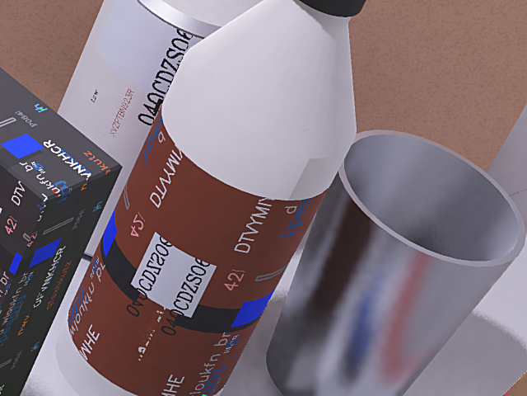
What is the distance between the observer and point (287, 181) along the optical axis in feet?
2.180

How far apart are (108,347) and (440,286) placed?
4.93 inches

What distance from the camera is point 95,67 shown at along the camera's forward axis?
758 mm

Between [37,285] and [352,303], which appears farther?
[352,303]

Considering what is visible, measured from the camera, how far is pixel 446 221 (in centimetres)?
78.4

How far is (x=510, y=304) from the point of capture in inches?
35.23

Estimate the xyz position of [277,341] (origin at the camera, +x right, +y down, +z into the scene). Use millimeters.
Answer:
(6, 57, 777)

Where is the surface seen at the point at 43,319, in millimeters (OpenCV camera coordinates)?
(-66, 37, 583)

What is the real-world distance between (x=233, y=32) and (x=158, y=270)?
0.090 m

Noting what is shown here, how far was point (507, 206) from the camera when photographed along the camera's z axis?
762mm

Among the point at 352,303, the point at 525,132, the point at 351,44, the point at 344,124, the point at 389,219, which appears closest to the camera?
the point at 344,124

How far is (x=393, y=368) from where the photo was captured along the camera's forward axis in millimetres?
753

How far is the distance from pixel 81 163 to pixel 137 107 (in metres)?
0.203

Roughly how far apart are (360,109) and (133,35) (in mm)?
158

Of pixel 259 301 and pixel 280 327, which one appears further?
pixel 280 327

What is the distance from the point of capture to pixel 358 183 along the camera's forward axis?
77.4cm

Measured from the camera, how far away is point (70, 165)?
21.51 inches

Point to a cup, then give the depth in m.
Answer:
[383, 281], 0.723 m
